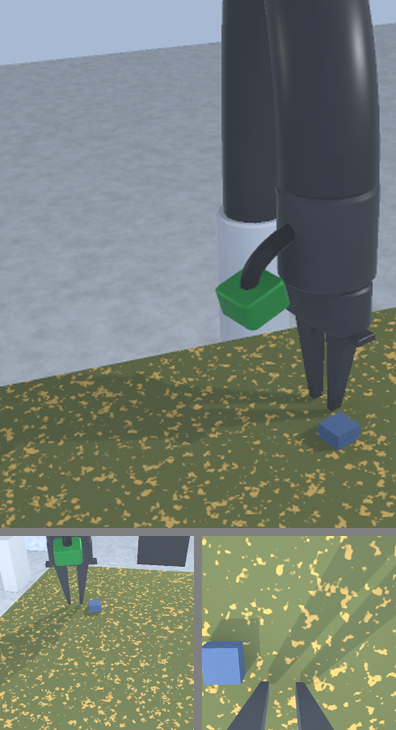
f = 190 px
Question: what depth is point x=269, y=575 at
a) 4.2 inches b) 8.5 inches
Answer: a

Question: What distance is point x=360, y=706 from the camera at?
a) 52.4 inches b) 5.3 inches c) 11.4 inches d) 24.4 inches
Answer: b

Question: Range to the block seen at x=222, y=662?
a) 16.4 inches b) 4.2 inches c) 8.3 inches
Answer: b

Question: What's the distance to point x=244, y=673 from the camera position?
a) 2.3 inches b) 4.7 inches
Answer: b

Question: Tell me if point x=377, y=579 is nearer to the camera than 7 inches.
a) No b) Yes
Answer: b

